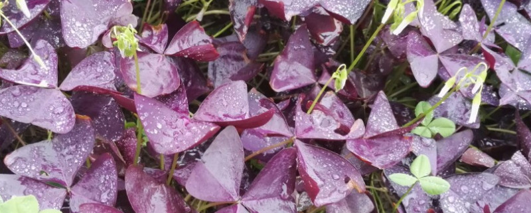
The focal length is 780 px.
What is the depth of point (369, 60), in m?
0.475
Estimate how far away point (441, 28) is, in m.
0.449
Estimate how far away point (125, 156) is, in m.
0.408
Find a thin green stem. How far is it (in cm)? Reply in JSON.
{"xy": [431, 108], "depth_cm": 41.9}
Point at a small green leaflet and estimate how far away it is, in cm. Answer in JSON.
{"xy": [421, 177], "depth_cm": 39.5}
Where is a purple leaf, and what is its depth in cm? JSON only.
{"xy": [55, 155], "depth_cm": 38.2}
